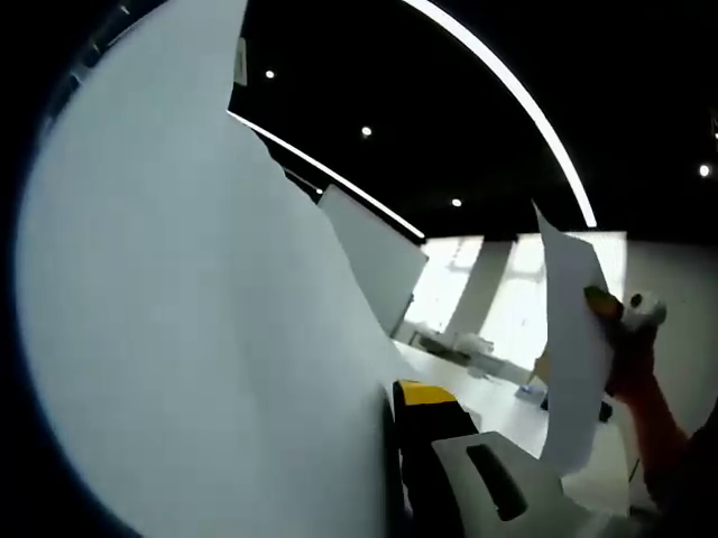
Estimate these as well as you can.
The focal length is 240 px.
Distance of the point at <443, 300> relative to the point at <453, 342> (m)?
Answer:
1.186 m
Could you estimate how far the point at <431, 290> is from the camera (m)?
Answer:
4.198 m
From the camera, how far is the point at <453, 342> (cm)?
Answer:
268.7 cm
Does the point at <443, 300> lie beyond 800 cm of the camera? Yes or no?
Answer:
No
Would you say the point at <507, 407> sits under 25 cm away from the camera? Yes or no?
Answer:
No
